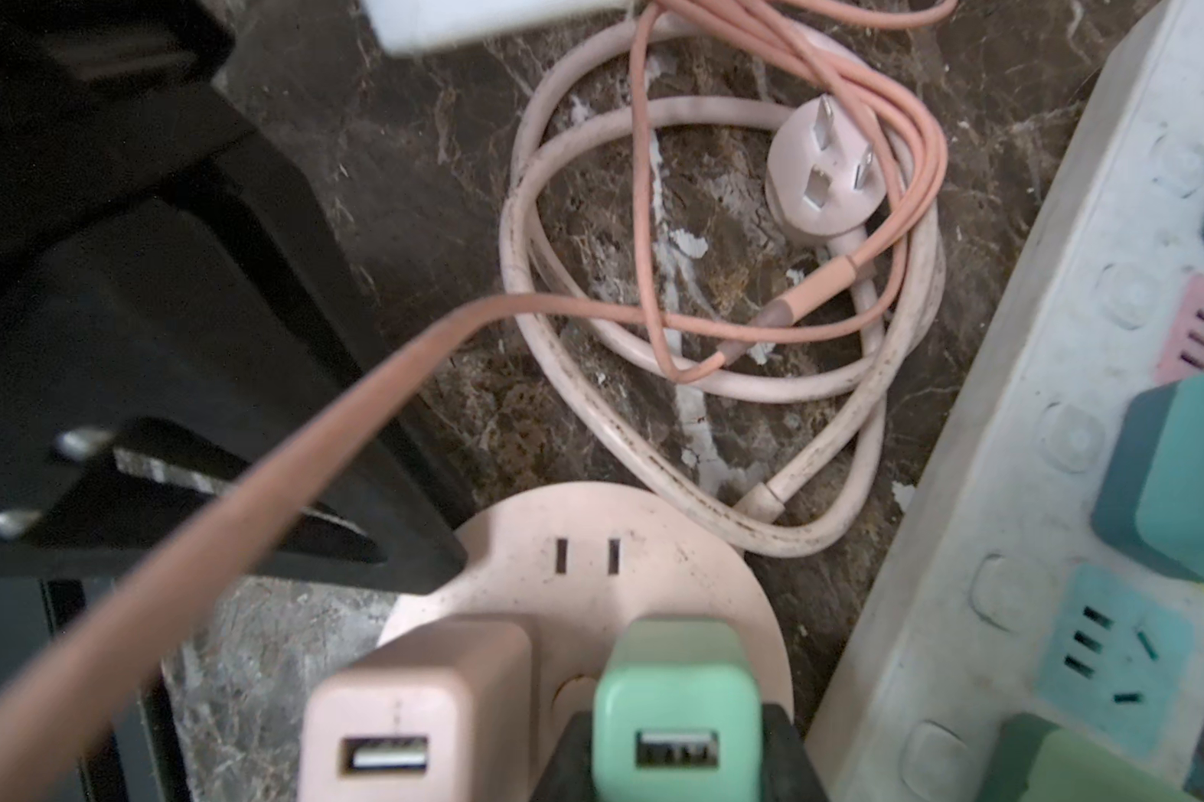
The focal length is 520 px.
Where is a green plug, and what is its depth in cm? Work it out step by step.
Position in the image: (676, 709)
Edge pixels: (592, 762), (761, 762)
Span in the image = 761 − 592 = 169 px
Physical span ≈ 2.4 cm
Depth = focal length × physical span / span in the image = 520 × 2.4 / 169 = 7.4 cm
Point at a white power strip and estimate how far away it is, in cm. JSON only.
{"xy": [993, 550], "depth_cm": 12.9}
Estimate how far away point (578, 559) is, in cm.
12.4
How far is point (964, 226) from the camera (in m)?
0.172
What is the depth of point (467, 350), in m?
0.157
